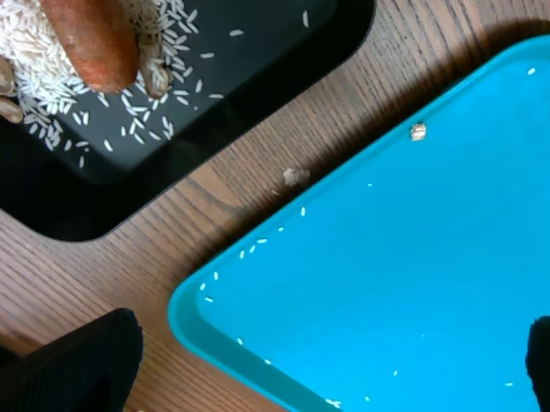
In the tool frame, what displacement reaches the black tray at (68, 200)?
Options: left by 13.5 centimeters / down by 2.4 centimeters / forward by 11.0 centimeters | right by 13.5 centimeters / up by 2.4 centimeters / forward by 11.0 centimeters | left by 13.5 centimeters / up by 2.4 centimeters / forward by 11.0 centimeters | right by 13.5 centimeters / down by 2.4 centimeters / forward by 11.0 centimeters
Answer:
left by 13.5 centimeters / down by 2.4 centimeters / forward by 11.0 centimeters
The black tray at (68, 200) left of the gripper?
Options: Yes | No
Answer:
Yes
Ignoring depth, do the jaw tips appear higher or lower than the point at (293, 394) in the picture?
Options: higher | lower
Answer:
higher
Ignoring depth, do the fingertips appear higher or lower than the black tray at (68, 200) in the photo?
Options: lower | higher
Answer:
lower
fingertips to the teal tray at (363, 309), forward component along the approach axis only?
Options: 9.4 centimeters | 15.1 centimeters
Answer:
15.1 centimeters
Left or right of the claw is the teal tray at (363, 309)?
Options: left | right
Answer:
right
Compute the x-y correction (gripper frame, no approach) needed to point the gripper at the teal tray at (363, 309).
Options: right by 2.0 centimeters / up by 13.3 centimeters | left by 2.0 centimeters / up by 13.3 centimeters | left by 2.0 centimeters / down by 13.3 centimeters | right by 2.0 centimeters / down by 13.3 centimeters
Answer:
right by 2.0 centimeters / down by 13.3 centimeters
